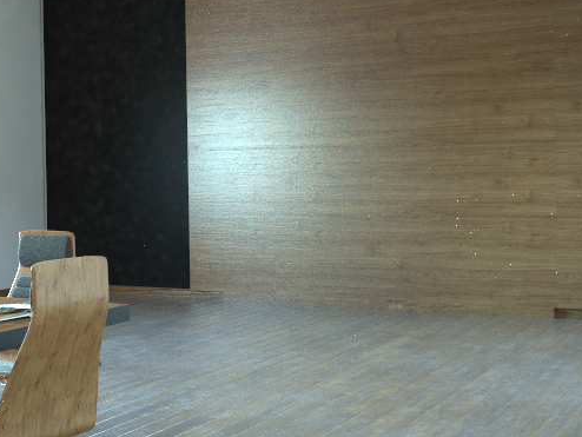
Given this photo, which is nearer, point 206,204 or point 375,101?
point 375,101

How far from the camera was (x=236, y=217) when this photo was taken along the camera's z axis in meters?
11.5

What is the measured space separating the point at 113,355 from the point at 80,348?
420cm

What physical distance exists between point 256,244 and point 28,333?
7.60 m

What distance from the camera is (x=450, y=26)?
34.0ft

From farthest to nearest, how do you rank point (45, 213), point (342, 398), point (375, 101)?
point (45, 213), point (375, 101), point (342, 398)

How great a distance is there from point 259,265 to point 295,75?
6.83ft

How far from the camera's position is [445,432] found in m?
5.80

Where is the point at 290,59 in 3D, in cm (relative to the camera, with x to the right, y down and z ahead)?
(-1, -169, 1110)

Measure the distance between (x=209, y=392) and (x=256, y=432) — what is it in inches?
42.8

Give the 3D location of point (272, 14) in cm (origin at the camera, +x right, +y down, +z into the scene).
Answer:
(-20, -219, 1116)

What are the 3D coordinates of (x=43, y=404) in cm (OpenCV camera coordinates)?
(-96, 72, 400)

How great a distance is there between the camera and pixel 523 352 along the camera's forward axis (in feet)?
27.1

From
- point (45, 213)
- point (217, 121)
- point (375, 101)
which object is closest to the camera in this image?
point (375, 101)

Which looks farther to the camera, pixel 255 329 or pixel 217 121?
pixel 217 121

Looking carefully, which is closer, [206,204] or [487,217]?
[487,217]

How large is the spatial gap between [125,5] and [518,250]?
5.31 metres

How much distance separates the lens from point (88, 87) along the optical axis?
12.3 meters

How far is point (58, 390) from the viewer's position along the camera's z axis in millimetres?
4059

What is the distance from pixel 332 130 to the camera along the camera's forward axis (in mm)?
10937

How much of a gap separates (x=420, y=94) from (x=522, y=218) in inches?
62.1

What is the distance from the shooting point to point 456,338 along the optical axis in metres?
8.94

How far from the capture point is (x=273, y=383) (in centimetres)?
712
